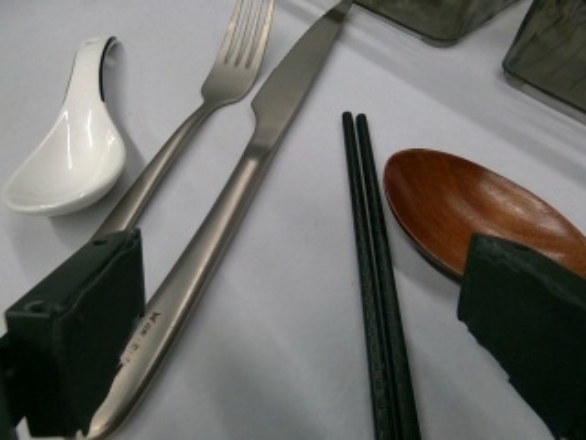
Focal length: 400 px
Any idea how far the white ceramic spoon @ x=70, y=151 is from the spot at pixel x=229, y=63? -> approx. 85 millimeters
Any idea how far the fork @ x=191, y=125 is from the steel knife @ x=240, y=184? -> approx. 43 millimeters
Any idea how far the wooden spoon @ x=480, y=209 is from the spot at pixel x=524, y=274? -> approx. 62 millimeters
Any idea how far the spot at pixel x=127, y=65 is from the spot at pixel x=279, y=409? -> approx. 179 millimeters
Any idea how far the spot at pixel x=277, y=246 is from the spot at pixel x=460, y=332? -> approx. 62 millimeters
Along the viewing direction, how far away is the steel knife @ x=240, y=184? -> approx. 146 millimeters
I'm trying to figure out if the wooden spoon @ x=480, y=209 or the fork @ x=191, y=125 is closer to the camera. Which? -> the wooden spoon
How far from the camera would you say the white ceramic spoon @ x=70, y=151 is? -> approx. 148 millimeters
